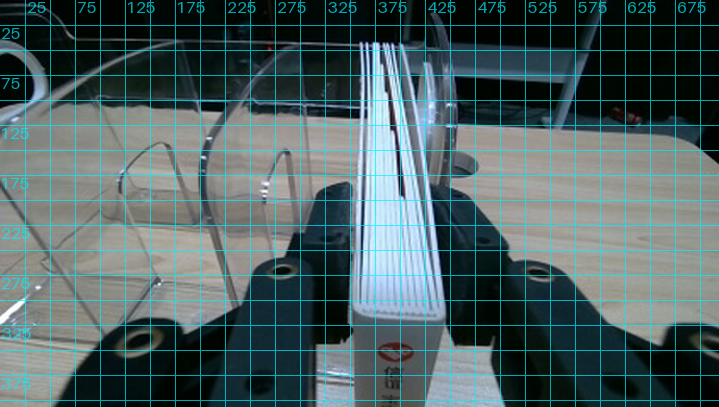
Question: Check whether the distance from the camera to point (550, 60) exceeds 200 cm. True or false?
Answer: false

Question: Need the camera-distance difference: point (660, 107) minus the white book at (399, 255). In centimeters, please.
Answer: Point (660, 107) is farther by 174.7 cm.

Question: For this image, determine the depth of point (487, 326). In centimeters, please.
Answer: It's 7.9 cm away.

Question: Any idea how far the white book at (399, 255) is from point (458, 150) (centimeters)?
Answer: ~31.1 cm

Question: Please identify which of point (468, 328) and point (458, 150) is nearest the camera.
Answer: Point (468, 328), I think.

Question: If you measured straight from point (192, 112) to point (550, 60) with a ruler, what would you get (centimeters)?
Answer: I'd say 176.6 cm.

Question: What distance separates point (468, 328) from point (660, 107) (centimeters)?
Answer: Roughly 234.9 cm in a straight line.

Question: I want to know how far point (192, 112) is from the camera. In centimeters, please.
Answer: It's 24.7 cm away.

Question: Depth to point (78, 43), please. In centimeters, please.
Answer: About 23.7 cm from the camera.

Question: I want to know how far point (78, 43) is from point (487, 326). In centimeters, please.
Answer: My estimate is 29.3 cm.

